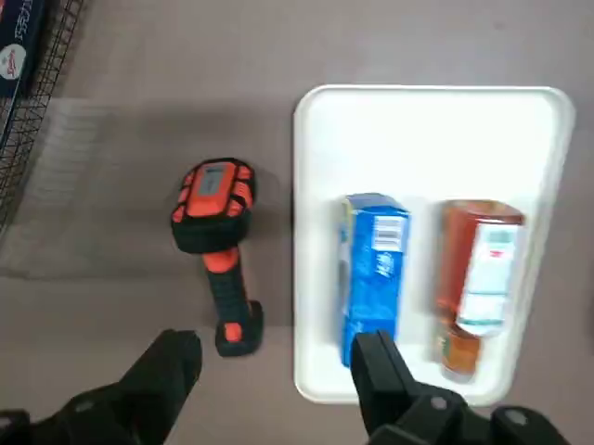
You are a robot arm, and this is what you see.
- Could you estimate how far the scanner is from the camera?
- 30.1 centimeters
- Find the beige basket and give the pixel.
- not in the image
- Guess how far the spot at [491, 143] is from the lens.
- 35.8 centimeters
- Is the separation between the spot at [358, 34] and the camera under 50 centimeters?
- yes
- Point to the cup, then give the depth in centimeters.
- no cup in this image
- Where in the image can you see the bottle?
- [477, 279]
